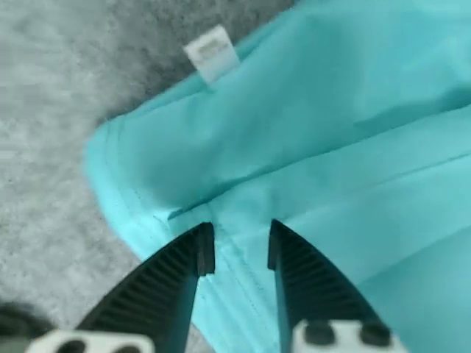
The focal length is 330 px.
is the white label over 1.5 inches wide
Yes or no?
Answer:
No
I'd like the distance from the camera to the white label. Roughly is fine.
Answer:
Approximately 5 inches
